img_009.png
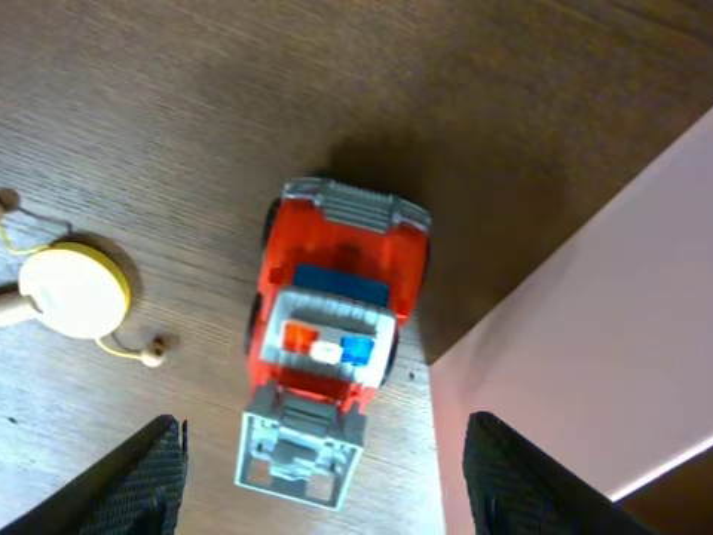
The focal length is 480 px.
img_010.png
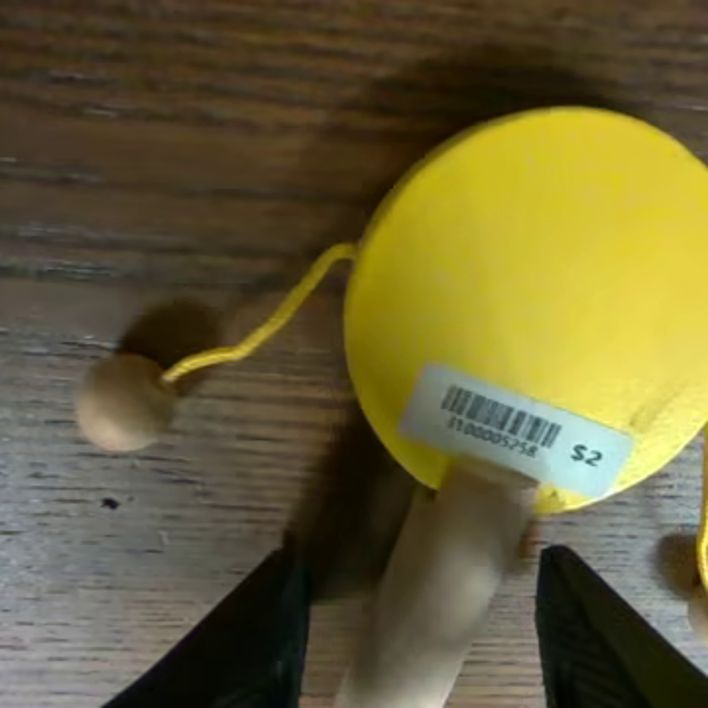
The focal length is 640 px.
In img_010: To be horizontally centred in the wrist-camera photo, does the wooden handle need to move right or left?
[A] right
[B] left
B
